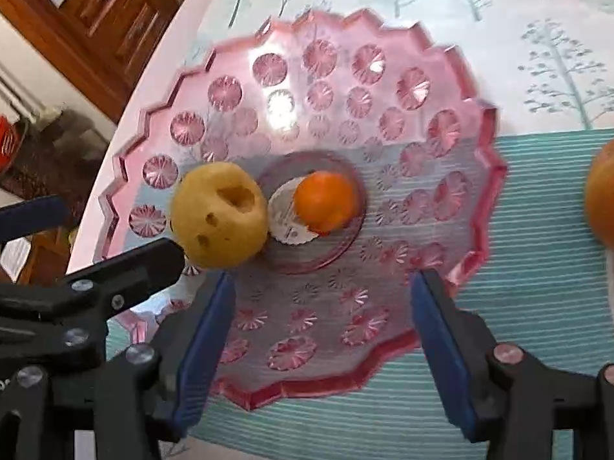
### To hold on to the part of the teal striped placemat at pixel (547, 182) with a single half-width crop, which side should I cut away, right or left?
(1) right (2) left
2

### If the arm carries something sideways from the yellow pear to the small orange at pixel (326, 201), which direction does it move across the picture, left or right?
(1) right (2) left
1

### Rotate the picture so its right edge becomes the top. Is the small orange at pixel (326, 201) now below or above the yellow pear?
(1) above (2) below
1

